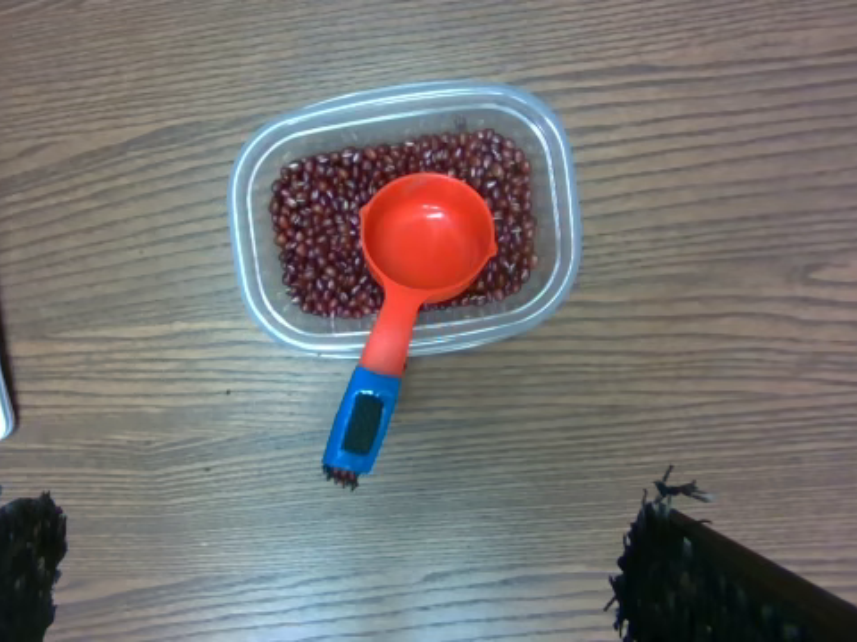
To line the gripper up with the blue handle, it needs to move 4 millimeters to the right.
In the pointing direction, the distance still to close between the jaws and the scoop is 208 millimeters.
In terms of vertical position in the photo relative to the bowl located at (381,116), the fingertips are further down.
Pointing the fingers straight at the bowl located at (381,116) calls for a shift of 13 millimeters to the right and 45 millimeters up.
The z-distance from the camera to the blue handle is 256 millimeters.
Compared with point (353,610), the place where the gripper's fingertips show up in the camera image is higher.
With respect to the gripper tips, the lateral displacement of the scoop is 37 millimeters to the right.
